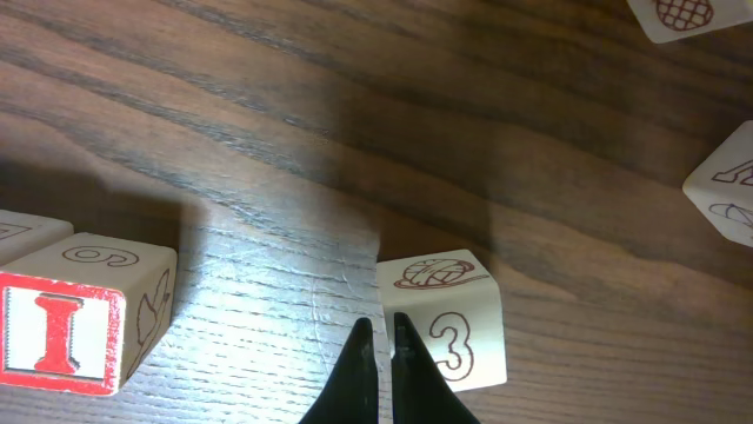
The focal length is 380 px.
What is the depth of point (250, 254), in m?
0.120
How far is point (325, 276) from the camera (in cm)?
12.4
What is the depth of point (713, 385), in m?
0.147
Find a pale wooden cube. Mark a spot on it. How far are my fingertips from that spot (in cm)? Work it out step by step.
Where the fingertips would meet: pixel (371, 350), depth ≈ 9.5 cm
Pale wooden cube: pixel (87, 296), depth ≈ 8.8 cm
Ahead = object depth - fingertip depth = 8.8 - 9.5 = -0.7 cm
Right of the fingertips ≈ -6.7 cm
Down from the fingertips ≈ -1.5 cm
Distance = √(ahead² + right² + down²) = √((-0.7)² + (-6.7)² + (-1.5)²) = 6.9 cm
